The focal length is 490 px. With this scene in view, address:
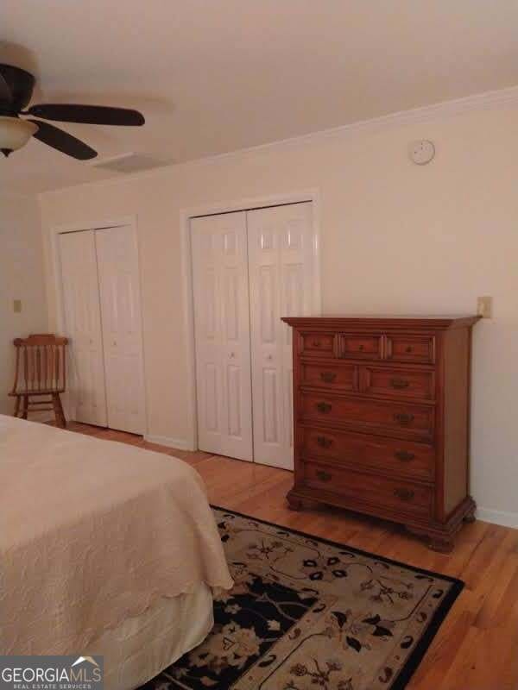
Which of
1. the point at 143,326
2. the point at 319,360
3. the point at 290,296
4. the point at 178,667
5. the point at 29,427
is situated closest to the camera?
the point at 178,667

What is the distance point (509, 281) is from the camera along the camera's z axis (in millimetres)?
2645

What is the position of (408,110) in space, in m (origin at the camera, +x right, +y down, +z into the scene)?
(0.86, -1.34, 2.81)

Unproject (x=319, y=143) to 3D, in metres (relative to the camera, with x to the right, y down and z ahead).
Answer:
(0.39, -1.32, 3.22)

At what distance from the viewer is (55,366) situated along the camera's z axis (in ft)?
15.8

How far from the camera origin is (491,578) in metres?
2.25

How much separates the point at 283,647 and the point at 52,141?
2.49m

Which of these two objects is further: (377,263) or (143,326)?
(143,326)

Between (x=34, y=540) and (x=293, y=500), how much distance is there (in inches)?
74.0

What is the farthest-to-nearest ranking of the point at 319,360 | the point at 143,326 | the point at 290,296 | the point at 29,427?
1. the point at 143,326
2. the point at 290,296
3. the point at 319,360
4. the point at 29,427

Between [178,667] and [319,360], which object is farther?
[319,360]

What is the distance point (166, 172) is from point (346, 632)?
3.43 m

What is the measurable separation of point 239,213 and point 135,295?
1.29 m

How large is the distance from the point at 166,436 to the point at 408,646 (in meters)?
2.83

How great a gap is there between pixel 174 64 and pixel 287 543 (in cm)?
241

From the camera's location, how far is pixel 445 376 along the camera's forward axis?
8.04ft

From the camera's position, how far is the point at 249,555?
2.48 m

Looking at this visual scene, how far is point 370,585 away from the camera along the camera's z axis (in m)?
2.22

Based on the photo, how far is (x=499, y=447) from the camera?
275 cm

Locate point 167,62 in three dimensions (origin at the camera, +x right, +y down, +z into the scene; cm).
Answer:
(-41, -126, 218)

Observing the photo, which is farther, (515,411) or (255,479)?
(255,479)

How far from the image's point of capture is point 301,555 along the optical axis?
8.13 ft

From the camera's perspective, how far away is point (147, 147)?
11.1ft
